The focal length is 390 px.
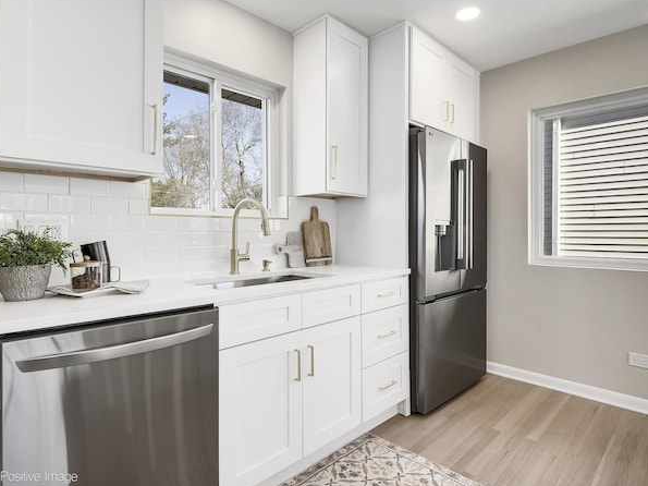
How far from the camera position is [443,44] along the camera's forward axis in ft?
9.04

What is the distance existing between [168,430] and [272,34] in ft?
7.50

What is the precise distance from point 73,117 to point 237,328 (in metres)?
0.99

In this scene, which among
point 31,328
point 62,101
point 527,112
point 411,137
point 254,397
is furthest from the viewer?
point 527,112

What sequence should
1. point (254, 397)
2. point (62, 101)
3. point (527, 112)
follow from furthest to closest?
point (527, 112), point (254, 397), point (62, 101)

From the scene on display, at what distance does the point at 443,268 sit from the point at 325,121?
1.23 m

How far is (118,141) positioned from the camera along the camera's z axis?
1.51 meters

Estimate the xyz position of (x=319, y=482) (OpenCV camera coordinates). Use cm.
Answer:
(-2, 112, 183)

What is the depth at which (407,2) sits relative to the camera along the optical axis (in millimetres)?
2235

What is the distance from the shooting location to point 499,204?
3.13m

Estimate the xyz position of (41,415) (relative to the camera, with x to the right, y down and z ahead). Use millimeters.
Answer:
(-782, 478, 1077)

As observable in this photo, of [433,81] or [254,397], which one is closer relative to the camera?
[254,397]

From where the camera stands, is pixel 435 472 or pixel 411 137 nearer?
pixel 435 472

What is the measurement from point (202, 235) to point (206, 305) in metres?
0.79

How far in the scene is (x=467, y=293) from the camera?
2.82 metres

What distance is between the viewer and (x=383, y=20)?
242 cm

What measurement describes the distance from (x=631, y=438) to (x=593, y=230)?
1346mm

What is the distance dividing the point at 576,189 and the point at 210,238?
8.64 ft

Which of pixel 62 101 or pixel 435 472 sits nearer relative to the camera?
pixel 62 101

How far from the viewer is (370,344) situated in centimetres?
220

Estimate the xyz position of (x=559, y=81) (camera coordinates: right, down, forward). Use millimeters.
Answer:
(1731, -1191, 2822)

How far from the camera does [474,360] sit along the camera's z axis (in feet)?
9.47

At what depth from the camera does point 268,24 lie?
7.95ft
